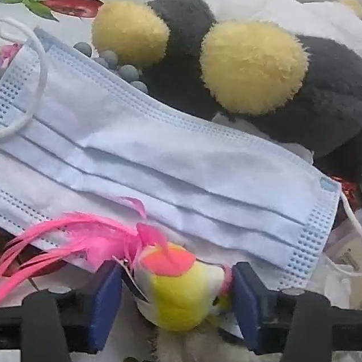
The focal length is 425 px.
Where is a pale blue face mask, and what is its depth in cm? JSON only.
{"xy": [144, 164], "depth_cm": 19.6}
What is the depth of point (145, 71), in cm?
26.5
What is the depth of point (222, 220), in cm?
18.1
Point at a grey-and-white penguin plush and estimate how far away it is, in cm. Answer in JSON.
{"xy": [269, 84], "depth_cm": 20.2}
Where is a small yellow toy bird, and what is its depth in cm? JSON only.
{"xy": [178, 297], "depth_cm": 13.8}
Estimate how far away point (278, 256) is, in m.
0.166
